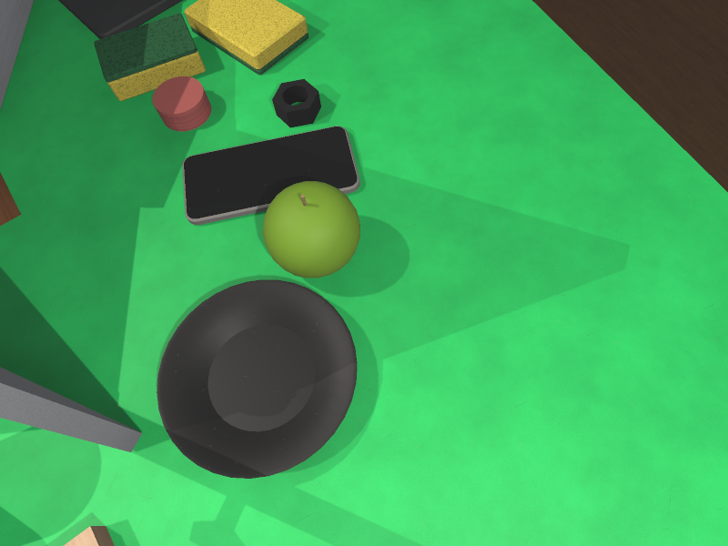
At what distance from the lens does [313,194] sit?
35.9 cm

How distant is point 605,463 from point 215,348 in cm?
28.4

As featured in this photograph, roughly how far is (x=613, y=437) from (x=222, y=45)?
505 millimetres

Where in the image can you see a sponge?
[249, 29]

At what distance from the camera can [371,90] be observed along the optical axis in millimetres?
494

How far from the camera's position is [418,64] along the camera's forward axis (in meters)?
0.51

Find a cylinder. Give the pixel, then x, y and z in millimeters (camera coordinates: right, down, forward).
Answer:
(182, 103), at (-170, -159, 468)

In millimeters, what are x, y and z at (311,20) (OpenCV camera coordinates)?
(-57, -276, 546)

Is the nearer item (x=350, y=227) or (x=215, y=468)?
(x=215, y=468)

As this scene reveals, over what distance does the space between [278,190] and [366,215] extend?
0.261 ft

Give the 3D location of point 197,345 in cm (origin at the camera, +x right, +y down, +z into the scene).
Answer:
(-12.4, 5.4, 37.2)

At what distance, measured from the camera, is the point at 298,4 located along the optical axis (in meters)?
0.56

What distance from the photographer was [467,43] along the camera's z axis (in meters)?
0.52

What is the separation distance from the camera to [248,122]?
0.48m

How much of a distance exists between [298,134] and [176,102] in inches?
4.73

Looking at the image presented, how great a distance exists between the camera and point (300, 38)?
0.53 m

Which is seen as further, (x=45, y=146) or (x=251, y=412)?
(x=45, y=146)

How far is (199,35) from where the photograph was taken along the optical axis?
1.780 ft

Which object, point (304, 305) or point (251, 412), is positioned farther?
point (304, 305)
